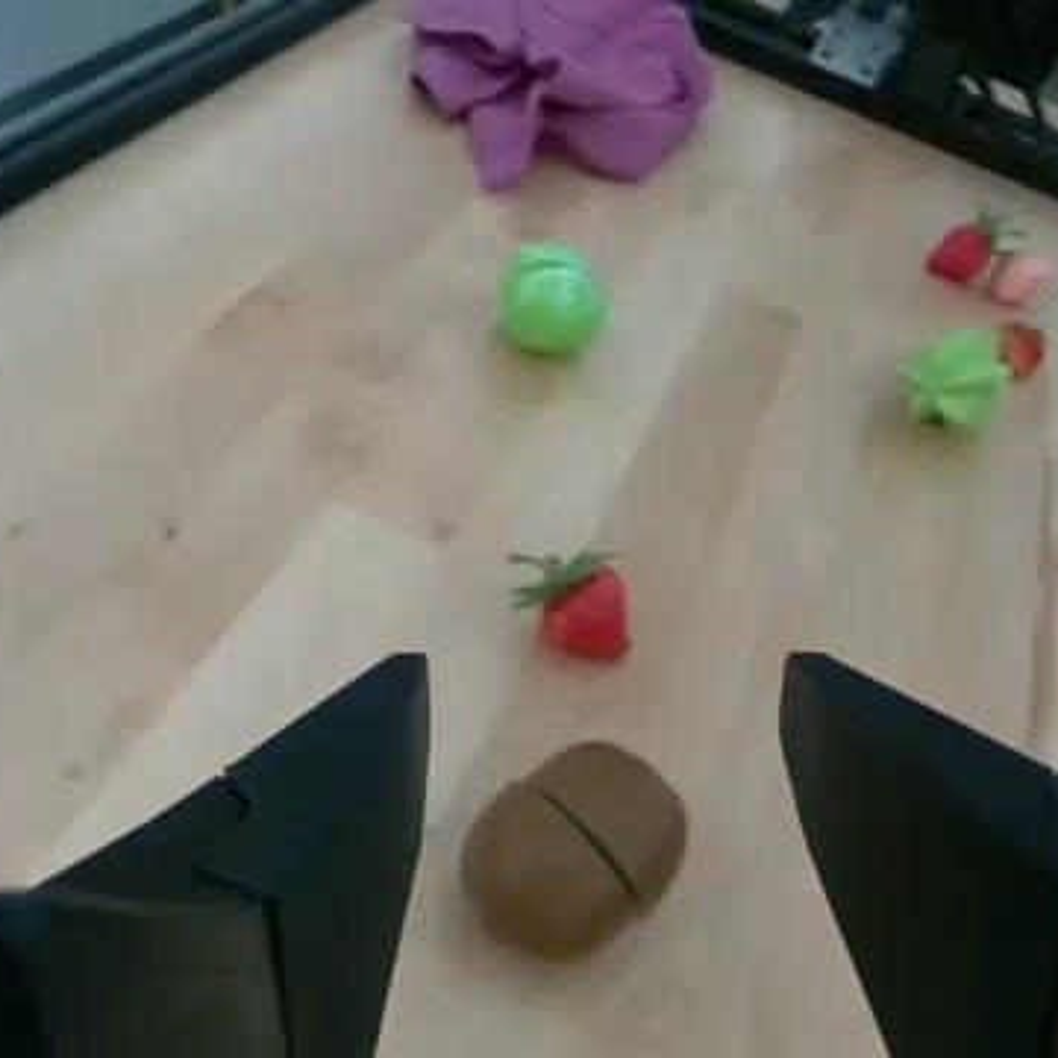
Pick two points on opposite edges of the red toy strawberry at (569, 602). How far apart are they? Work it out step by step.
Actual size ≈ 3.2 cm
Endpoints: (568, 563), (572, 654)
Size in the image = √((572 − 568)² + (654 − 563)²) = 91 px
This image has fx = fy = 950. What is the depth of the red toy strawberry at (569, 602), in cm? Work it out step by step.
Distance = focal length × actual size / size in the image = 950 × 3.2 / 91 = 33.4 cm
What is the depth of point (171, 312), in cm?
41.1
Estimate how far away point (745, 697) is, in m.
0.35
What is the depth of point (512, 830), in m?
0.26
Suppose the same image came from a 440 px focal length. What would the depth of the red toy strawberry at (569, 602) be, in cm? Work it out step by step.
Distance = focal length × actual size / size in the image = 440 × 3.2 / 91 = 15.5 cm
